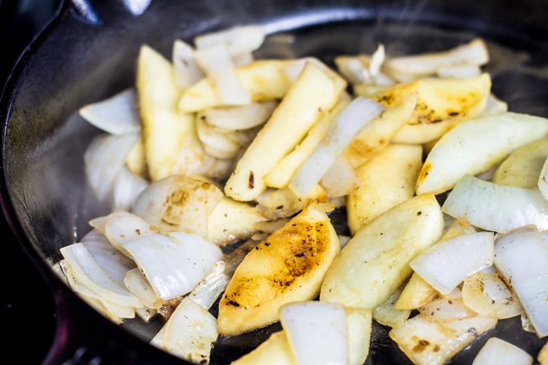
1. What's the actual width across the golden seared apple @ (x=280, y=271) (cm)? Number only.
2.5
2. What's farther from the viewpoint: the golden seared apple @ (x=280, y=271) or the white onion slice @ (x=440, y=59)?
white onion slice
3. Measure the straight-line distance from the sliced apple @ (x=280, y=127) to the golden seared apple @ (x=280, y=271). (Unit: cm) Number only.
6.0
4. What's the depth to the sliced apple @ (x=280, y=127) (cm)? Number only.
23.8
